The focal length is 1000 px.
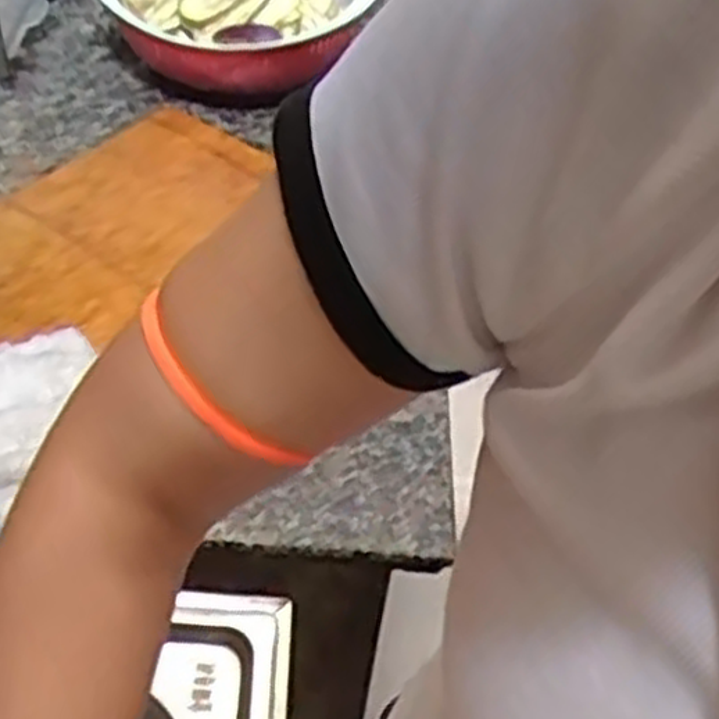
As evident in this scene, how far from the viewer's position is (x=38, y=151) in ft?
2.890

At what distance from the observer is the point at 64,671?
324mm

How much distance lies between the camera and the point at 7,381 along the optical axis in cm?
65.7

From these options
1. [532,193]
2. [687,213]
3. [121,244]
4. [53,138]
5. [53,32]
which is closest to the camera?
[687,213]

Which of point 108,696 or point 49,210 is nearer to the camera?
point 108,696

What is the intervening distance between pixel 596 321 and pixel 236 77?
0.755m

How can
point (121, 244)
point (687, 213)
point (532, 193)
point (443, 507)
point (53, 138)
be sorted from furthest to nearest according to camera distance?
point (53, 138), point (121, 244), point (443, 507), point (532, 193), point (687, 213)

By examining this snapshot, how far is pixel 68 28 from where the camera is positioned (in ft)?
3.391

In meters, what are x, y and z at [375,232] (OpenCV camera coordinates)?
(0.004, -0.031, 0.245)

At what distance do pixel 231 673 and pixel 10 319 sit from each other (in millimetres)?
299

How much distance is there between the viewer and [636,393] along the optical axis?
198 mm

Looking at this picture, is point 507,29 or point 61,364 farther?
point 61,364

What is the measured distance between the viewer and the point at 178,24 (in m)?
0.935

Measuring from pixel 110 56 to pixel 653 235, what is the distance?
2.961 feet

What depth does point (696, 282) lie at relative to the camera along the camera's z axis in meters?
0.191

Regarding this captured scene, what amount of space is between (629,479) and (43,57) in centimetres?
91.6

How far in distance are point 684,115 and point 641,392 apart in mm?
54

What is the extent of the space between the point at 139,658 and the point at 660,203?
0.778 feet

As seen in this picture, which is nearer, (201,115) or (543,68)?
(543,68)

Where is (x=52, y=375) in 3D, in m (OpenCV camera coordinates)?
(-0.207, 0.011, 0.667)

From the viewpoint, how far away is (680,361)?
0.193 m

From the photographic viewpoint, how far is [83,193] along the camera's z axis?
0.802 metres

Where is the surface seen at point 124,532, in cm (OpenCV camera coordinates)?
(-7.7, 5.6, 32.6)
